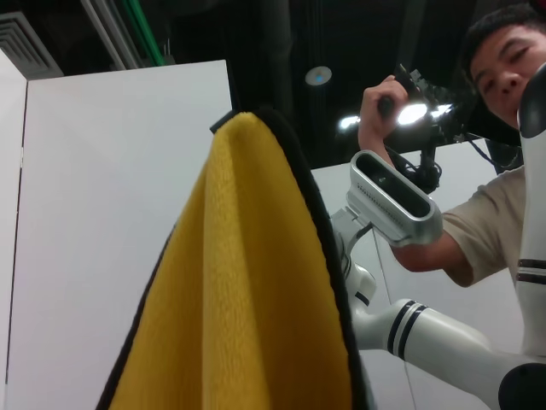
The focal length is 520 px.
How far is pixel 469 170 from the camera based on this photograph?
1.52m

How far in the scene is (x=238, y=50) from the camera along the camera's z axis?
334.9cm

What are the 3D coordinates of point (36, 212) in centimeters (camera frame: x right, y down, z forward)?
(-39.8, 0.8, 90.2)

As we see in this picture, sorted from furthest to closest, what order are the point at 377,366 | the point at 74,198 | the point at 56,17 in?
the point at 56,17, the point at 377,366, the point at 74,198

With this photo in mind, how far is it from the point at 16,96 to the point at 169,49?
214.3cm

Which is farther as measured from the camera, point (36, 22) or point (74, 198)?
point (36, 22)

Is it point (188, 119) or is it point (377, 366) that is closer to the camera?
point (188, 119)

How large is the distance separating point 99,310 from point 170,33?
7.943 feet

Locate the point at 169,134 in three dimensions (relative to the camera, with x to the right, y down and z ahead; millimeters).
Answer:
(-185, -137, 977)

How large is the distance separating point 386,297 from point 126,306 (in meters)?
0.80

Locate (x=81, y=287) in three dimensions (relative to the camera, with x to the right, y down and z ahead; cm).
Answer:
(-30.1, 12.9, 84.6)

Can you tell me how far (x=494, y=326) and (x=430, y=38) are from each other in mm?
3055

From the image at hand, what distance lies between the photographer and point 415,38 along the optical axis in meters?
3.84

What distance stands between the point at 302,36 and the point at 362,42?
0.45 metres

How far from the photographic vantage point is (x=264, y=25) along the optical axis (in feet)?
10.12

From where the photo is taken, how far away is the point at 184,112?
3.280ft

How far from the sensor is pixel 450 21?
12.106ft

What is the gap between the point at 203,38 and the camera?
3179 mm

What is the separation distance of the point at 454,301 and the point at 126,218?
89.4 cm

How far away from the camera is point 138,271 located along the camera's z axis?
2.817 ft

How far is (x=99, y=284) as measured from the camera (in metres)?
0.85

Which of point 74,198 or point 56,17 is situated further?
point 56,17

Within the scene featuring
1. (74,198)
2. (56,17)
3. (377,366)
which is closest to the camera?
(74,198)
